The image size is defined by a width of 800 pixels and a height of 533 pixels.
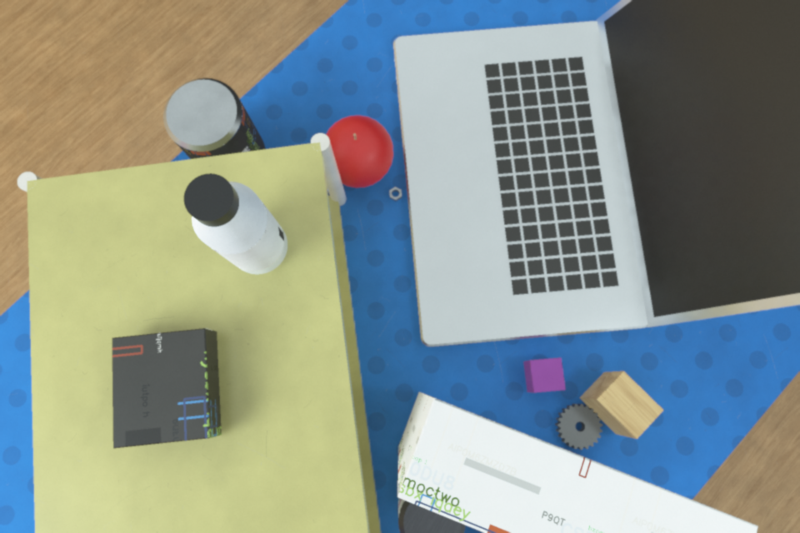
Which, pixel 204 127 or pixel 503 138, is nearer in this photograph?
pixel 204 127

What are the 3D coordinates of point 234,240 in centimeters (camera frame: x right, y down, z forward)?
(-10.7, -1.7, 38.8)

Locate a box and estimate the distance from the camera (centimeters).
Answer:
(165,387), 43.6 centimeters

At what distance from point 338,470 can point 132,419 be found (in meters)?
0.154

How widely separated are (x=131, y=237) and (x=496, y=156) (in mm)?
377

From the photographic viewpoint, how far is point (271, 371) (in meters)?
0.467

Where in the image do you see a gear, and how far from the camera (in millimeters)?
(586, 430), 600 millimeters

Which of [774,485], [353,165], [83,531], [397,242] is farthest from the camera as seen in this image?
[774,485]

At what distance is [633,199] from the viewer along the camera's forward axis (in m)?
0.638

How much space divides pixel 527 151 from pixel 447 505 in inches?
16.83

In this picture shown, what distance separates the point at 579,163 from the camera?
0.653 m

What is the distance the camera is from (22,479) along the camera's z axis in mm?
603

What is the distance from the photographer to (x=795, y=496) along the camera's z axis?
1461 millimetres

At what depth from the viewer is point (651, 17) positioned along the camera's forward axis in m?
0.619

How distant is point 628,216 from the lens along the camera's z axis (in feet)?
2.108

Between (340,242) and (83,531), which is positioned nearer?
(83,531)

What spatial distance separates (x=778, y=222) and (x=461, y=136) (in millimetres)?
314

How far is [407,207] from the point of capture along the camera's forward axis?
65.7 centimetres

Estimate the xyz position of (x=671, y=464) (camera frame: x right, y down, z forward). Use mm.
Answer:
(273, 200, 605)
